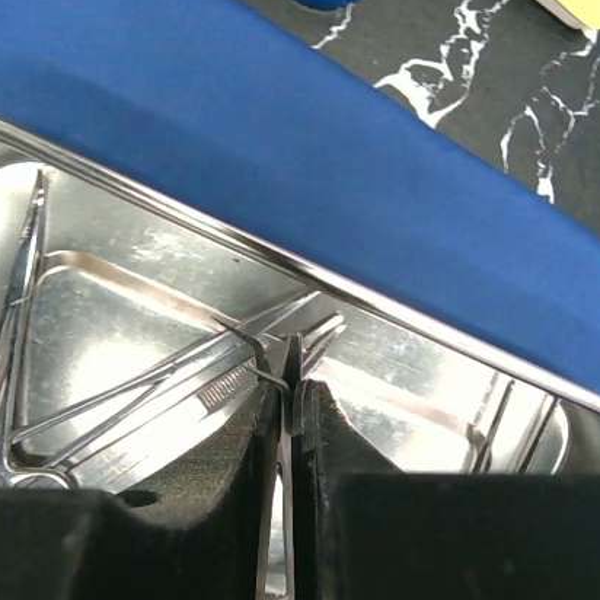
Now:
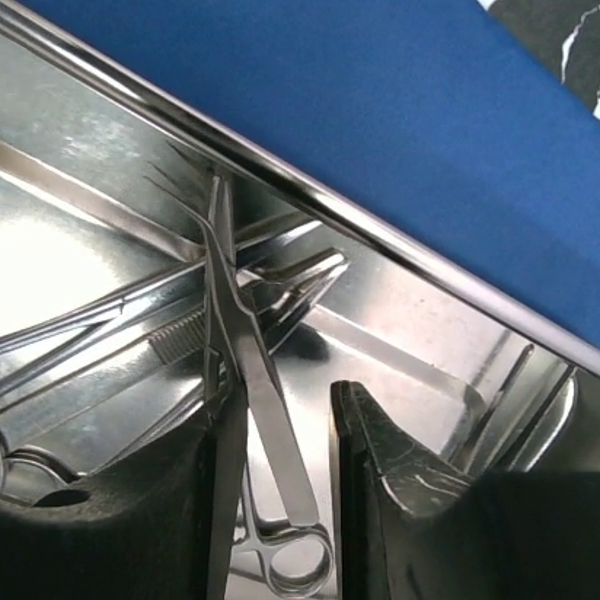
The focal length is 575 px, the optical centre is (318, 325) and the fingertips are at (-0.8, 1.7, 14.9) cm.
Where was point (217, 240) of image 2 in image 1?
[242, 312]
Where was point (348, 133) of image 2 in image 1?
[334, 222]
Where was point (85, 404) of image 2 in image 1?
[146, 451]
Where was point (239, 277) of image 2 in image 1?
[262, 340]
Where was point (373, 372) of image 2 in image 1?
[383, 413]
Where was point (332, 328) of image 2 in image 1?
[344, 378]
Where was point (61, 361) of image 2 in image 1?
[130, 416]
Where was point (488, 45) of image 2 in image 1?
[434, 150]
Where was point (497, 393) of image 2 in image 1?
[491, 426]
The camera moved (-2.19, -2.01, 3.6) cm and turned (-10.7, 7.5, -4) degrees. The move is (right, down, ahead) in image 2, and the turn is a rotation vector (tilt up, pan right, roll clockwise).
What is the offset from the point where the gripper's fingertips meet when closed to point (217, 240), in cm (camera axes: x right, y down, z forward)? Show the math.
Same point in image 1: (242, 312)
Lens distortion: small
Without the rotation = (242, 312) rotated by (10.7, -7.5, 4) degrees = (166, 193)
Shift in x = 166 - 217 = -51 px
Pixels from centre = 166 - 318 = -152 px
Depth = (focal length * move right - pixels from centre * move ahead) / shift = (575 * (-2.19) - (-152) * 3.6) / (-51) = (-1259.25 - (-547.2)) / (-51) = -712.05 / (-51) = 14.0 cm
Right of the camera = (x - centre x) * depth / focal length = (217 - 318) * 14.0 / 575 = -2.5 cm
Down from the camera = (y - centre y) * depth / focal length = (240 - 325) * 14.0 / 575 = -2.1 cm
Offset = (right, down, depth) - fingertips = (-2.5, -2.1, 14.0) - (-0.8, 1.7, 14.9) = (-1.7, -3.8, -0.9) cm
Would the fingertips close on that exact spot? no
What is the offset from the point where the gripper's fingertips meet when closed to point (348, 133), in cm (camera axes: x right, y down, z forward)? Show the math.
Same point in image 1: (334, 222)
Lens distortion: small
Without the rotation = (334, 222) rotated by (10.7, -7.5, 4) degrees = (269, 104)
Shift in x = 269 - 348 = -79 px
Pixels from centre = 269 - 318 = -49 px
Depth = (focal length * move right - pixels from centre * move ahead) / shift = (575 * (-2.19) - (-49) * 3.6) / (-79) = (-1259.25 - (-176.4)) / (-79) = -1082.85 / (-79) = 13.7 cm
Right of the camera = (x - centre x) * depth / focal length = (348 - 318) * 13.7 / 575 = 0.7 cm
Down from the camera = (y - centre y) * depth / focal length = (133 - 325) * 13.7 / 575 = -4.6 cm
Offset = (right, down, depth) - fingertips = (0.7, -4.6, 13.7) - (-0.8, 1.7, 14.9) = (1.5, -6.3, -1.2) cm
Would the fingertips close on that exact spot? no
